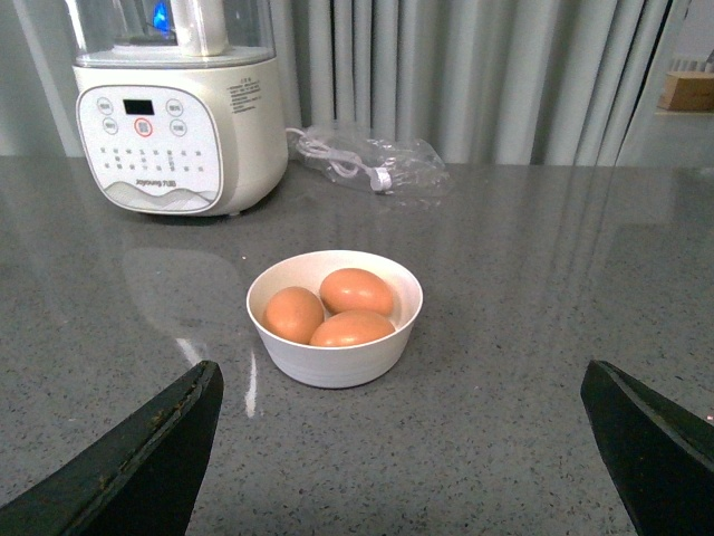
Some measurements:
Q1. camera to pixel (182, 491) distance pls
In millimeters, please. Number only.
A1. 84

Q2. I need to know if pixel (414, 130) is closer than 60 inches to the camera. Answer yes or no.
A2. yes

